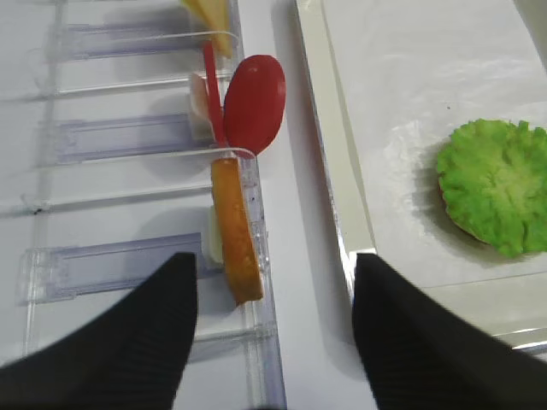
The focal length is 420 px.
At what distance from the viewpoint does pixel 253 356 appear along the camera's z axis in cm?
30.4

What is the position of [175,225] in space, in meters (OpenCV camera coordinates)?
(-0.080, 0.032, 0.338)

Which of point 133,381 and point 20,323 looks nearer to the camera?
point 133,381

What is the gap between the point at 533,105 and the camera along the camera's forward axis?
1.265ft

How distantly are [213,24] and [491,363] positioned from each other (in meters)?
0.346

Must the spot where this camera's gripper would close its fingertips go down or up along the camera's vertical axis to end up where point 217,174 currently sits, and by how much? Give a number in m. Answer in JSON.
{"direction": "up", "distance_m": 0.035}

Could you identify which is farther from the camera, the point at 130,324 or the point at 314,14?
the point at 314,14

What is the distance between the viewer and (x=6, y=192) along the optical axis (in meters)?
0.346

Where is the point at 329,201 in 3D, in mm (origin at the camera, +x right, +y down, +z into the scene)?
(46, 13, 349)

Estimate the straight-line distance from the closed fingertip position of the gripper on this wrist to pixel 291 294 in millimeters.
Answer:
207

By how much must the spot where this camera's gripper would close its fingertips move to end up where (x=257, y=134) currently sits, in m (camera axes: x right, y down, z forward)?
(-0.014, -0.067, 0.195)

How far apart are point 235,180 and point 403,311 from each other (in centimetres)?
17.8

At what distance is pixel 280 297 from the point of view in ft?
1.047

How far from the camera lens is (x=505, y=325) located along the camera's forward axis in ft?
1.028

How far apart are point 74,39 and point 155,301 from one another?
1.306 ft

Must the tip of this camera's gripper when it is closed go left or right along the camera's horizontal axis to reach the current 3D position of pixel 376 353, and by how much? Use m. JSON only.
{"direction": "right", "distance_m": 0.023}

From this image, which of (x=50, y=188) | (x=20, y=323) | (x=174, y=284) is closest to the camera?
(x=174, y=284)

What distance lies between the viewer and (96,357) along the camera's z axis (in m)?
0.066

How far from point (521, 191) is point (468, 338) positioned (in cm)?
30.7

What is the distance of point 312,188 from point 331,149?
3.9 centimetres

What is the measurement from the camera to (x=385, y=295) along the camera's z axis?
0.300ft

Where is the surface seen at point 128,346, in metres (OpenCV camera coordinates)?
(-0.024, 0.027, 0.070)

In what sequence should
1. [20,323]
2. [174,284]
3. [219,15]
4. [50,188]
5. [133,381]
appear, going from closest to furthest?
1. [133,381]
2. [174,284]
3. [20,323]
4. [50,188]
5. [219,15]

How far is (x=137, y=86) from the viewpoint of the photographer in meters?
0.389

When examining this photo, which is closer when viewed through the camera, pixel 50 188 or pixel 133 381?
pixel 133 381

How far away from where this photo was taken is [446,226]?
1.117 ft

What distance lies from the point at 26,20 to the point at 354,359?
434mm
